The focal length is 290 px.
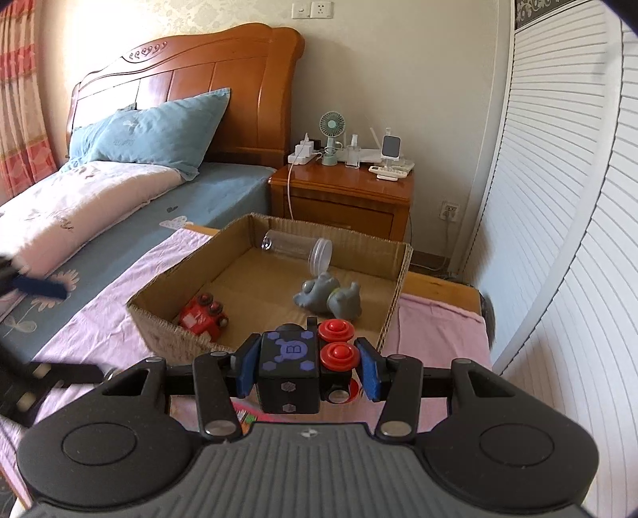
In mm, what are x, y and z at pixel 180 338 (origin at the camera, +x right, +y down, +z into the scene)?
(-119, 60, 249)

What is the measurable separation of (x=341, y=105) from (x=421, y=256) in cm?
79.7

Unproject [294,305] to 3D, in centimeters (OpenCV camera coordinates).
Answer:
(-2.0, 3.9, 36.6)

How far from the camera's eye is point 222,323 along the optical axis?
1.045 ft

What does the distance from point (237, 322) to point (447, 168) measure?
3.743 feet

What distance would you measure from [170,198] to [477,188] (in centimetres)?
119.6

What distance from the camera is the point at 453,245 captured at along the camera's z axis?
130.0 cm

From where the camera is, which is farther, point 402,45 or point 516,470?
point 402,45

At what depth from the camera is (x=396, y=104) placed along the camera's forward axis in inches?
40.55

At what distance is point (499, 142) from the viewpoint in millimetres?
915

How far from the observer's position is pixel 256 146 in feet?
3.64

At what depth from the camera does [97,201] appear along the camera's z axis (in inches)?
26.12

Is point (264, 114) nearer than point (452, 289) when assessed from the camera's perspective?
No

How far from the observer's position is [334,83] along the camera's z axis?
3.432 feet

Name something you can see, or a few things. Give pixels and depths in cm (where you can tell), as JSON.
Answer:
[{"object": "clear plastic jar", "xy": [295, 247]}, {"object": "red toy truck", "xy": [201, 315], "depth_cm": 31.0}, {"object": "cardboard box", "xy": [395, 287]}, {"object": "blue pillow", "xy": [156, 132], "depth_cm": 94.7}, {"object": "grey toy animal", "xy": [327, 297], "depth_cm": 33.5}, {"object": "wooden nightstand", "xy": [343, 195], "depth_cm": 91.8}]

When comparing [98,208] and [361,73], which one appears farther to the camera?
[361,73]

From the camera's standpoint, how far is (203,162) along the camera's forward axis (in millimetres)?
1173

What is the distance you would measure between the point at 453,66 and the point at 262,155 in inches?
34.10
